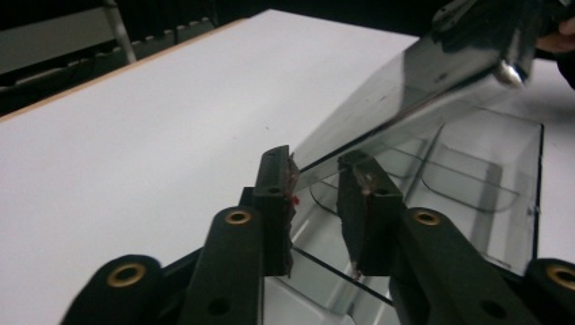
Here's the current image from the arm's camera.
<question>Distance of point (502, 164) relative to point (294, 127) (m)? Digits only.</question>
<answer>0.176</answer>
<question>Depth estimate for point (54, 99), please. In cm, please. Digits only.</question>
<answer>32.6</answer>
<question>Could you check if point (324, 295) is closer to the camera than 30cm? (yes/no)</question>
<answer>yes</answer>
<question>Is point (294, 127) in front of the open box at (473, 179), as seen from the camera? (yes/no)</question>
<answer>no</answer>
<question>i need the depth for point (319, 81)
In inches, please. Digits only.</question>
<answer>13.7</answer>
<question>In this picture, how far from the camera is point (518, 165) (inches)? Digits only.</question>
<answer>8.9</answer>
